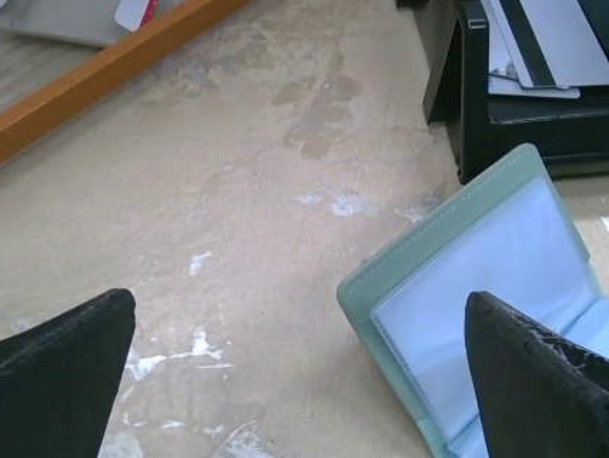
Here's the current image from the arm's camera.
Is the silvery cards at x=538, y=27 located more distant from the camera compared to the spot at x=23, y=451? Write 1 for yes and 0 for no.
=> 1
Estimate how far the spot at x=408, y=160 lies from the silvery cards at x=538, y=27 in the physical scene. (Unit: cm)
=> My estimate is 12.0 cm.
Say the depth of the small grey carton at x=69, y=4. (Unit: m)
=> The camera is 0.311 m from the small grey carton at x=69, y=4.
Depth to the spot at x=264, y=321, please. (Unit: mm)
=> It's 237 mm away.
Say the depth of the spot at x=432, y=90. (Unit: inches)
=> Estimated at 10.5 in.
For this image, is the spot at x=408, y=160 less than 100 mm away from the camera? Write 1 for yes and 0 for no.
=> 0
